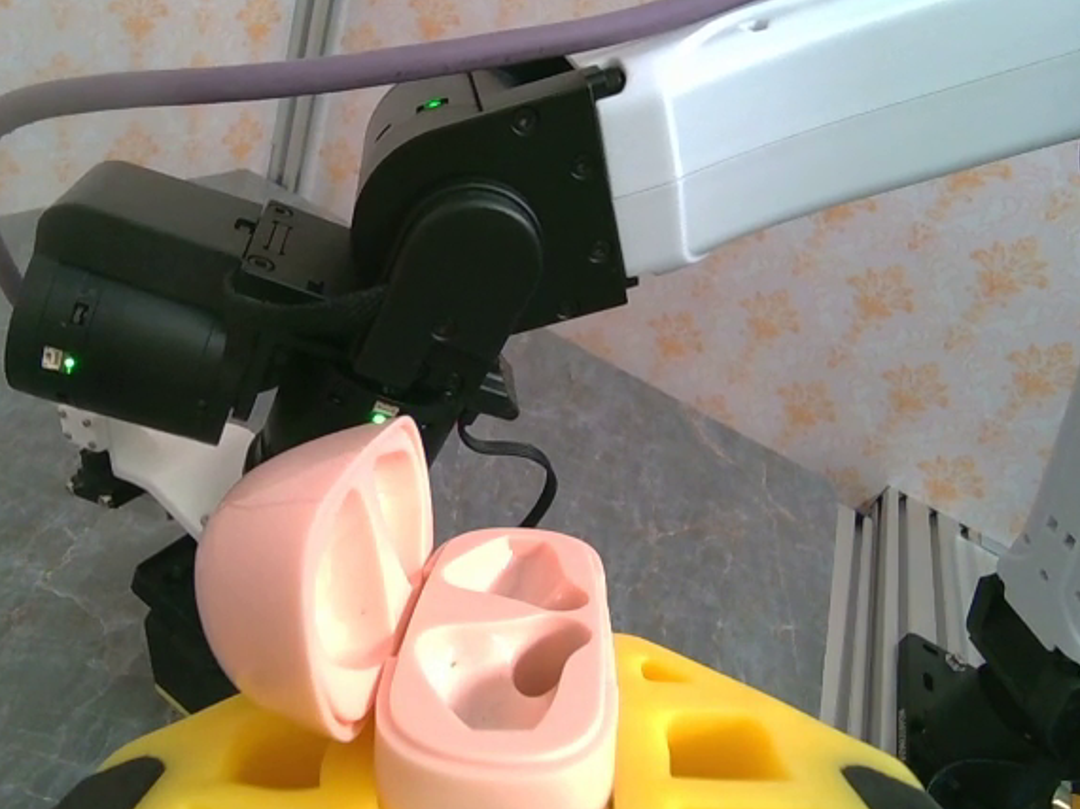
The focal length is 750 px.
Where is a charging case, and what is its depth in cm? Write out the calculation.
Pixel: (498, 704)
Edges: (207, 636), (611, 636)
Size in pixels = 611 - 207 = 404 px
True size ~ 3.7 cm
Distance from the camera = focal length * true size / size in pixels = 750 * 3.7 / 404 = 6.9 cm
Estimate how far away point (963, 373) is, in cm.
64.5
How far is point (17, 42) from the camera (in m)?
0.55
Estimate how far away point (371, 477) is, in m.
0.08
